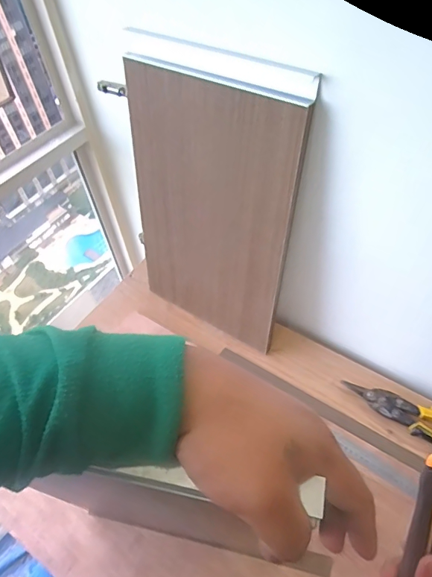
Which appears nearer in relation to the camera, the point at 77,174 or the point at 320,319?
the point at 320,319

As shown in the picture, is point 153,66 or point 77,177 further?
point 77,177

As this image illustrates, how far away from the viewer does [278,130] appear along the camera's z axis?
0.589m

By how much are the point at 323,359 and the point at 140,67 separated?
642mm

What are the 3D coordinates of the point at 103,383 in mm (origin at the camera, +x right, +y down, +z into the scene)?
(-55, 47, 211)

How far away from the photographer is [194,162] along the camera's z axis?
0.710 meters

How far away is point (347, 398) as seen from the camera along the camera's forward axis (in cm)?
83.0

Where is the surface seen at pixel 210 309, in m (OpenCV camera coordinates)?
(-0.012, 0.045, 0.951)

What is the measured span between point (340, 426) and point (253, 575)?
11.70 inches

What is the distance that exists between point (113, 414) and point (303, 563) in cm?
60.6

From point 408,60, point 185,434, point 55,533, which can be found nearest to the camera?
point 185,434

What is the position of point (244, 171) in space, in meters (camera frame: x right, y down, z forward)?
(0.044, -0.180, 0.662)

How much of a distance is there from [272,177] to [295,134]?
7.4 centimetres

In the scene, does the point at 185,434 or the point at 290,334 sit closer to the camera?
the point at 185,434

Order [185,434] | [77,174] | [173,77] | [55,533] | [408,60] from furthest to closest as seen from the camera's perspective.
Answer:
[77,174], [408,60], [55,533], [173,77], [185,434]

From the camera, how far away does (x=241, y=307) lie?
2.836 feet

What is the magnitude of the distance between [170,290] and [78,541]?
51.2cm

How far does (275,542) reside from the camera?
0.200 meters

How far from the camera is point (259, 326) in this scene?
84.6 centimetres

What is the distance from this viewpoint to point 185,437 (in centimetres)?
21.4

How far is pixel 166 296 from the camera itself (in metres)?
1.009

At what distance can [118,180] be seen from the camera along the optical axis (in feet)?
3.545

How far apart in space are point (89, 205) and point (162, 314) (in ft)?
1.131
